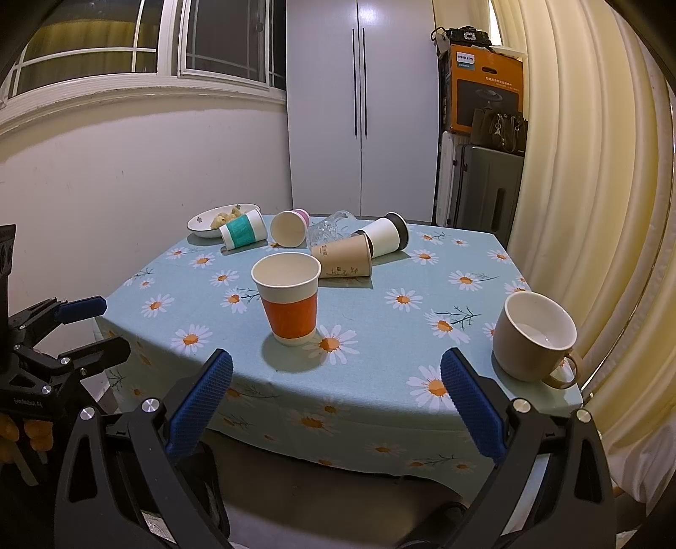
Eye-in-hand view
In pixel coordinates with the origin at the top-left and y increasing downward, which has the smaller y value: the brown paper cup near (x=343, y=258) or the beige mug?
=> the brown paper cup
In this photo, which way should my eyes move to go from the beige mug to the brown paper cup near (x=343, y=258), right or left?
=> left
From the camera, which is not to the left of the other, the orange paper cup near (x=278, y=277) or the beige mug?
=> the beige mug
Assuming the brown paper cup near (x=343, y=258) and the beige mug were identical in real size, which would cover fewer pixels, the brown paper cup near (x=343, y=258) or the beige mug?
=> the brown paper cup
